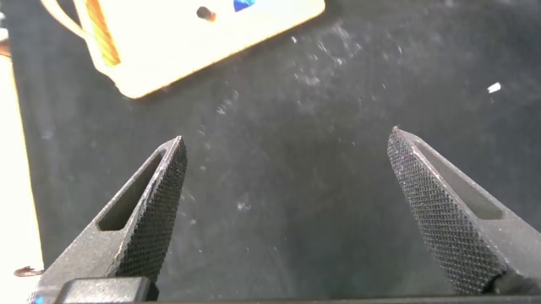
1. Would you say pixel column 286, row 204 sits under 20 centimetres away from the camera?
No.
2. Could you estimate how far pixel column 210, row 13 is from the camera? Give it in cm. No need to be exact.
47 centimetres.
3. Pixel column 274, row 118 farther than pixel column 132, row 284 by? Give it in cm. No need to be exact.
37 centimetres.
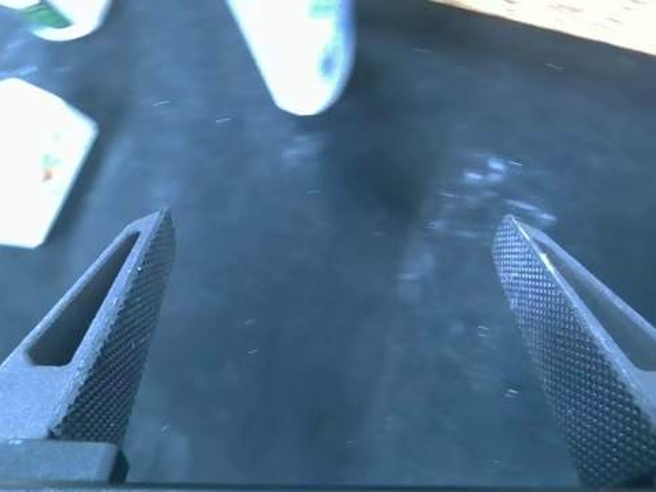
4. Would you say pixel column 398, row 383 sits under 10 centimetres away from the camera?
No.
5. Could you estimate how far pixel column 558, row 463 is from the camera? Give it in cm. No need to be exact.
22 centimetres.
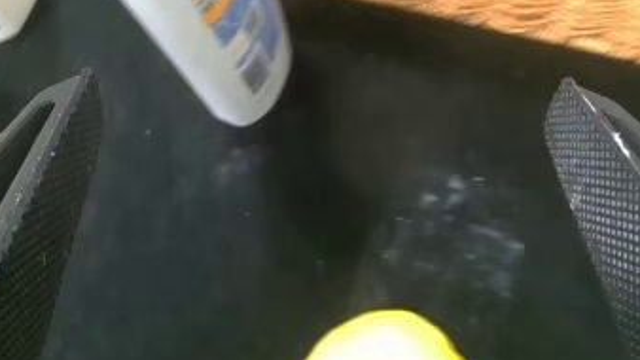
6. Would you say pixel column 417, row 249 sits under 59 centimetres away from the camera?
Yes.
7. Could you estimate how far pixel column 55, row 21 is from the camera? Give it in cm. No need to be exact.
33 centimetres.
